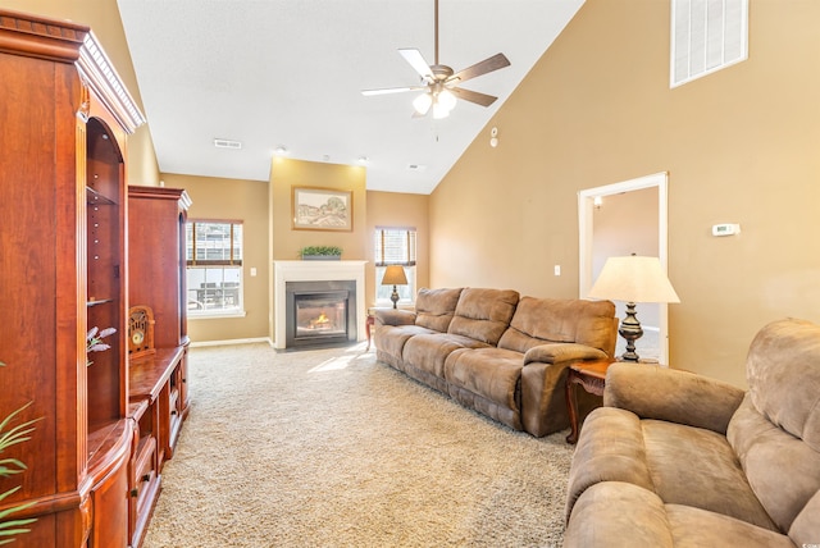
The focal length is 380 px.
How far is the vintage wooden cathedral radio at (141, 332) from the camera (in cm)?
272.4
